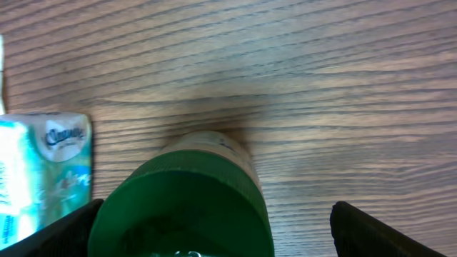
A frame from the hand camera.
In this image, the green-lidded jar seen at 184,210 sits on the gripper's left.
